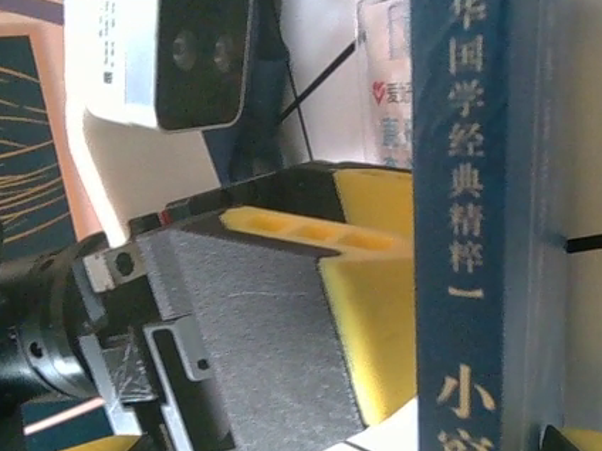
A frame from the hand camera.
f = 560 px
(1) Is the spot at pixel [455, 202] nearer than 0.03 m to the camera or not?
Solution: No.
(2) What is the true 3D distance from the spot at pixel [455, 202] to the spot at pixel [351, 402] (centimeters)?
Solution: About 5.8 cm.
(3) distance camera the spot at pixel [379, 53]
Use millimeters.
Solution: About 226 mm.
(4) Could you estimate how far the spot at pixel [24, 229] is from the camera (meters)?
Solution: About 0.769 m.
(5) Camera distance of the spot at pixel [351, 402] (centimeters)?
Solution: About 10.7 cm.
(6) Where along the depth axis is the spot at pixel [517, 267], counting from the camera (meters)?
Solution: About 0.065 m.
